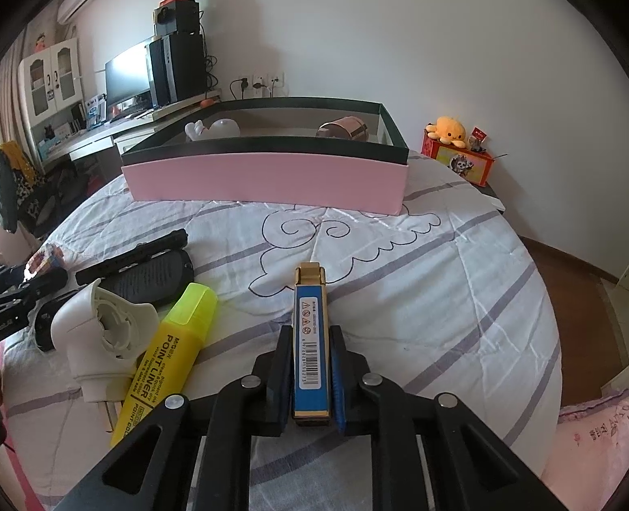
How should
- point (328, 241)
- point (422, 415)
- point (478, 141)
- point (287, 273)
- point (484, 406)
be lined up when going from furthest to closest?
point (478, 141) > point (328, 241) > point (287, 273) > point (484, 406) > point (422, 415)

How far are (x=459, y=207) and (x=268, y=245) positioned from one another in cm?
18.1

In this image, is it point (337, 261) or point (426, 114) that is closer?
point (337, 261)

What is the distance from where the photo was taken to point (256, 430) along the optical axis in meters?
0.062

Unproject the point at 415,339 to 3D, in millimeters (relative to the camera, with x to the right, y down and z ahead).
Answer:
(52, 42, 116)

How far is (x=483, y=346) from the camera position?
110 millimetres

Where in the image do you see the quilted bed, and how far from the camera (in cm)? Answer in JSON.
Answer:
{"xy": [456, 286], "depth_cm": 14.2}

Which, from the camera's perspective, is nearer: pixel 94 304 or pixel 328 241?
pixel 94 304

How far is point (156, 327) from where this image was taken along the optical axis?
109 mm

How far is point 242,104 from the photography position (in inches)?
13.83

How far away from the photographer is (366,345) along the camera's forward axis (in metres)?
0.115

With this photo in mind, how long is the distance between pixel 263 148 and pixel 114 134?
3.918 feet

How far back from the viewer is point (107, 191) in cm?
25.0

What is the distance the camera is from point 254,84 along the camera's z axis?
1067 millimetres

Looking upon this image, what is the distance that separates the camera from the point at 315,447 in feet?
0.259

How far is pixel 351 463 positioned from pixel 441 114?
1.356m

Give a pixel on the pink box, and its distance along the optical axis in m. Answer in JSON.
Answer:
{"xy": [265, 178], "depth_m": 0.194}

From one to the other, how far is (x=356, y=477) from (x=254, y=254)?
141 millimetres

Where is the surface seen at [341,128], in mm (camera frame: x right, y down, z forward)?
(29, -139, 248)

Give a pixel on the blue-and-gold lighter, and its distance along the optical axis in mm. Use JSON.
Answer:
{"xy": [311, 342], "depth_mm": 97}
